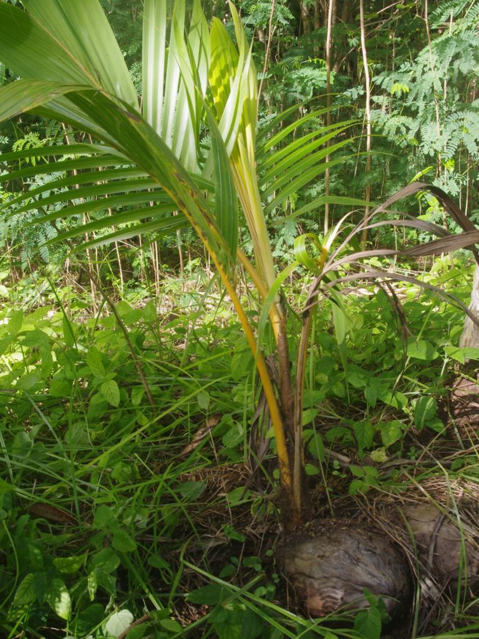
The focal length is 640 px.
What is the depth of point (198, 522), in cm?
130.3
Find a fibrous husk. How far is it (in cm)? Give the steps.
Pixel: (343, 568)
Opposite edges: (278, 563), (408, 574)
Size in the image = √((408 − 278)² + (574 − 563)²) = 130 px
Actual size ≈ 23.8 cm
Depth = focal length × actual size ÷ size in the image = 640 × 23.8 ÷ 130 = 117.2 cm
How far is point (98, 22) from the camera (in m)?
1.001
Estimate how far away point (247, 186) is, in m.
1.169
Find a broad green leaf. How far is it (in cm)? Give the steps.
Pixel: (224, 189)
Opposite edges: (209, 112), (233, 254)
Size in the image = √((233 − 209)² + (254 − 112)²) = 144 px
Actual size ≈ 23.0 cm
Depth = focal length × actual size ÷ size in the image = 640 × 23.0 ÷ 144 = 102.2 cm
